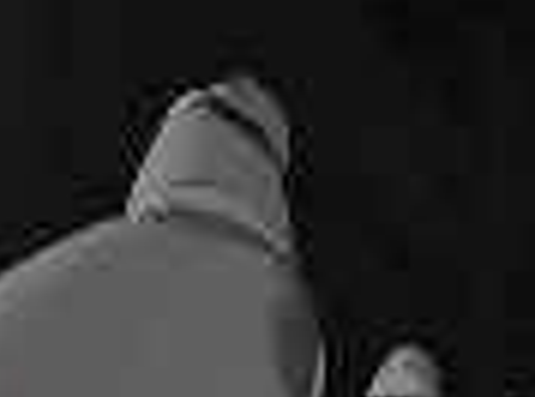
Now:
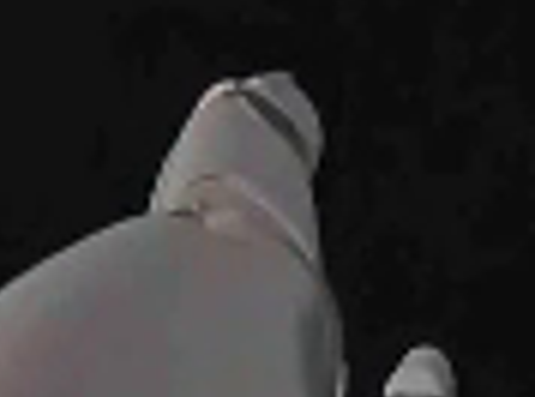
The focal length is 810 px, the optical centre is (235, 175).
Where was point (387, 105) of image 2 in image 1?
out of view
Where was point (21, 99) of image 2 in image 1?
[161, 104]
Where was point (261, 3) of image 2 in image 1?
out of view
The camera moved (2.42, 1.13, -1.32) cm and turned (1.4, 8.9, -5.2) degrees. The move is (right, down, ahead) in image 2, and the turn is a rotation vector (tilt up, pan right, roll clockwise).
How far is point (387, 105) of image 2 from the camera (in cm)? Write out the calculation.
In image 1: out of view, so can't triangulate
Estimated depth ≈ 65.6 cm
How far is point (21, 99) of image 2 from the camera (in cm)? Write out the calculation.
In image 1: (161, 104)
Lens distortion: too large to triangulate
Estimated depth ≈ 80.9 cm
